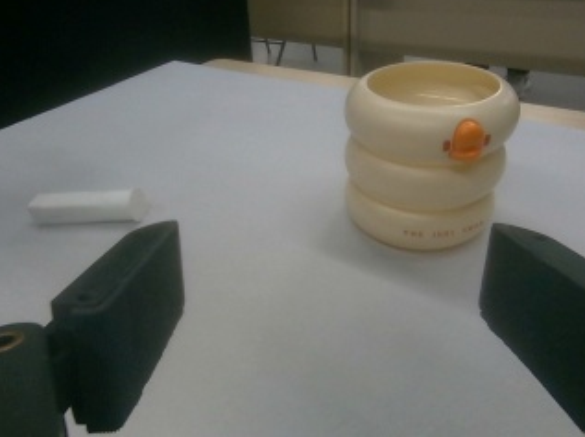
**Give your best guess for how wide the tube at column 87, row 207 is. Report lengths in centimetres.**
Around 2.5 cm across.

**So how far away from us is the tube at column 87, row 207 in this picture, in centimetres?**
The tube at column 87, row 207 sits about 31.3 cm away.

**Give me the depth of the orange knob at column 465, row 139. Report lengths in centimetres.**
It's roughly 21.0 cm from the lens.

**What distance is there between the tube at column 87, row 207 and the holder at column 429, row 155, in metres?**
Roughly 0.255 m.

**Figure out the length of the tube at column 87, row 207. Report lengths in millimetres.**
95 mm end to end.

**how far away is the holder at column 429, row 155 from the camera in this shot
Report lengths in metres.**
Approximately 0.222 m.

